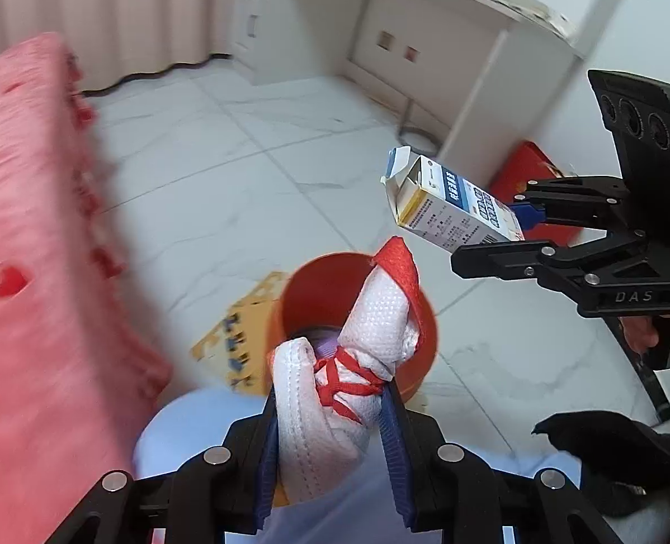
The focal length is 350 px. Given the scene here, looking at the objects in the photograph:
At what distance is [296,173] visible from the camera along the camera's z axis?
111.0cm

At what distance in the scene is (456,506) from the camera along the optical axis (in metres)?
0.056

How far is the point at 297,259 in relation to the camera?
2.984ft

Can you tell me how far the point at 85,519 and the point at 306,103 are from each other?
1.599 m

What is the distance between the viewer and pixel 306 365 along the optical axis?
10.2 cm

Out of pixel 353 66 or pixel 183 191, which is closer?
pixel 183 191

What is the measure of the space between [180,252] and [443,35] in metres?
1.348

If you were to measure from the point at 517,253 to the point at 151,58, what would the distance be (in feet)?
6.172

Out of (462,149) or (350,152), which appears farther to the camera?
(350,152)

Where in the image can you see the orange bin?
(418, 362)

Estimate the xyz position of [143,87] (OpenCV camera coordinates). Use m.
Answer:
(-0.926, -0.943, 1.330)

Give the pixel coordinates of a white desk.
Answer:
(390, 10)

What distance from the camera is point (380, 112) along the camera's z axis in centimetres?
149.6

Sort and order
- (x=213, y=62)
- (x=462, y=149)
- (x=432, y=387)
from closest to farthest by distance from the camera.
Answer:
(x=432, y=387), (x=462, y=149), (x=213, y=62)

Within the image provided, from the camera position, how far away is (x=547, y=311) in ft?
3.310

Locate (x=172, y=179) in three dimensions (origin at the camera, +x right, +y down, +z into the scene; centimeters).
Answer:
(-51.6, -30.9, 99.3)

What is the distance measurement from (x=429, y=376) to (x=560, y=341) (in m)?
0.542

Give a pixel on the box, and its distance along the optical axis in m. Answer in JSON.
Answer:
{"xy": [451, 206], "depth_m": 0.148}

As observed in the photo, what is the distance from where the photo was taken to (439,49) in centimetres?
122.8

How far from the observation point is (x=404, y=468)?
72 mm
